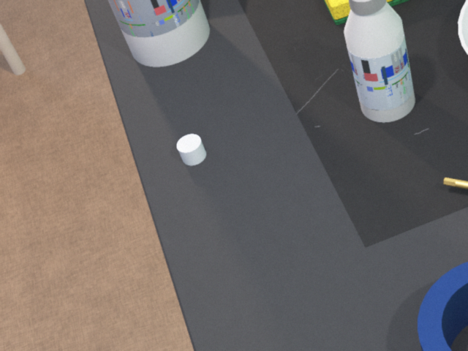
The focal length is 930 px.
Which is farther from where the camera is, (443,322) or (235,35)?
(235,35)

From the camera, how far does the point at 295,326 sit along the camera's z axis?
70.3 cm

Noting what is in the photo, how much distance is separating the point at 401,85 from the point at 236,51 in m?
0.21

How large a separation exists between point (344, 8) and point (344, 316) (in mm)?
351

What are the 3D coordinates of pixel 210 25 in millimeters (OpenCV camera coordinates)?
(-25, -160, 989)

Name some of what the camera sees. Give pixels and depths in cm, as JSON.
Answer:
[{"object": "cap", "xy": [191, 149], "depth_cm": 83.8}]

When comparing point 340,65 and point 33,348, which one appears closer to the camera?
point 340,65

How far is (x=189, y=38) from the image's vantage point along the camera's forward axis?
0.95 m

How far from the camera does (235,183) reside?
820 mm

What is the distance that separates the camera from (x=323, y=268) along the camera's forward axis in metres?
0.73

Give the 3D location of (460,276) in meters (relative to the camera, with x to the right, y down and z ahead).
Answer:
(0.155, 0.070, 0.636)

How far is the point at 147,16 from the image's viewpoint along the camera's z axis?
915 millimetres

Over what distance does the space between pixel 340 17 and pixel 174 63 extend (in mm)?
177

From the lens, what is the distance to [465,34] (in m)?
0.82

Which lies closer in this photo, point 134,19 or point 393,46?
point 393,46

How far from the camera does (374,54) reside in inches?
30.15

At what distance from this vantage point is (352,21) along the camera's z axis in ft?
2.50

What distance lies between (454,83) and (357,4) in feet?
0.47
